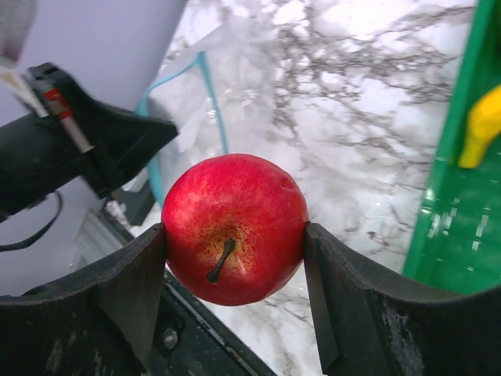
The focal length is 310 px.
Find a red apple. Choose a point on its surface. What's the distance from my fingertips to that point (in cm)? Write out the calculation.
Where the fingertips would meet: at (240, 230), depth ≈ 14.9 cm
Red apple: at (233, 227), depth ≈ 12.5 cm
Forward = object depth - fingertip depth = 12.5 - 14.9 = -2.4 cm
Right of the fingertips ≈ -0.2 cm
Down from the fingertips ≈ -0.4 cm
Total distance = √(forward² + right² + down²) = √((-2.4)² + (-0.2)² + (-0.4)²) = 2.4 cm
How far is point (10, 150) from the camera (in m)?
0.20
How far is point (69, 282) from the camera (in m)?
0.08
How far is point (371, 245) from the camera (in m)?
0.34
